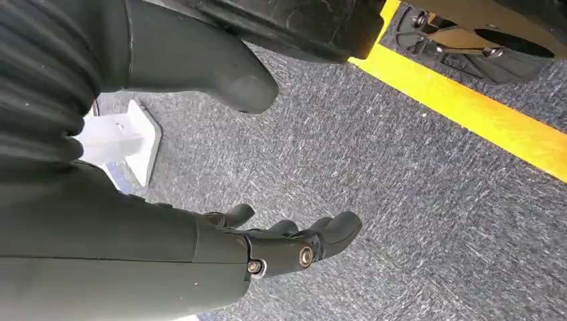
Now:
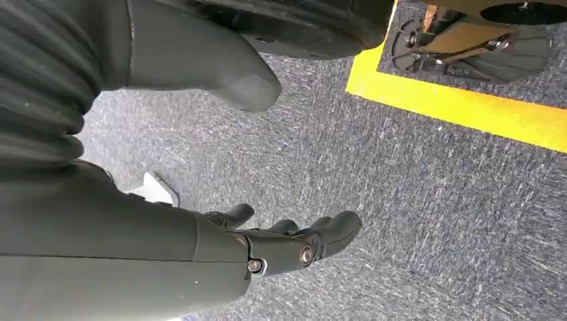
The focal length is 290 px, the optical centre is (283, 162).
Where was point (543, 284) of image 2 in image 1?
[472, 268]
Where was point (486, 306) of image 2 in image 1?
[422, 278]
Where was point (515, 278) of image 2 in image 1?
[452, 259]
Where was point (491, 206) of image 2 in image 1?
[450, 196]
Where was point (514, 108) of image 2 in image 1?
[496, 110]
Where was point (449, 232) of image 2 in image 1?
[408, 211]
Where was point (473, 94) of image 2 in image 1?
[463, 88]
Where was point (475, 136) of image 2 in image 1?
[453, 129]
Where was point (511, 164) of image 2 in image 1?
[478, 162]
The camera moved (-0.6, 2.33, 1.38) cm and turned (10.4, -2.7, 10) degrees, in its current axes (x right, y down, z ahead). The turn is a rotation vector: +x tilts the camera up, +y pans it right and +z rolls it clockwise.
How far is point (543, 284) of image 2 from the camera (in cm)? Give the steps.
Match in image 1: (472, 268)
Lens distortion: small
Without the rotation = (472, 268) rotated by (-10.4, 2.7, -10) degrees = (531, 296)
Parallax in x = 531 - 543 = -12 px
Pixels from centre = 531 - 283 = 248 px
Depth = (focal length · move right - pixels from centre · move ahead) / parallax = (290 · (-0.6) - 248 · 1.38) / (-12) = (-174 - 342.24) / (-12) = -516.24 / (-12) = 43.0 cm
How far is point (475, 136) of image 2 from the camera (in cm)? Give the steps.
Match in image 1: (453, 129)
Lens distortion: small
Without the rotation = (453, 129) rotated by (-10.4, 2.7, -10) degrees = (465, 151)
Parallax in y = 151 - 136 = 15 px
Pixels from centre = 151 - 162 = -11 px
Depth = (focal length · move down - pixels from centre · move ahead) / parallax = (290 · 2.33 - (-11) · 1.38) / 15 = (675.7 - (-15.18)) / 15 = 690.88 / 15 = 46.1 cm
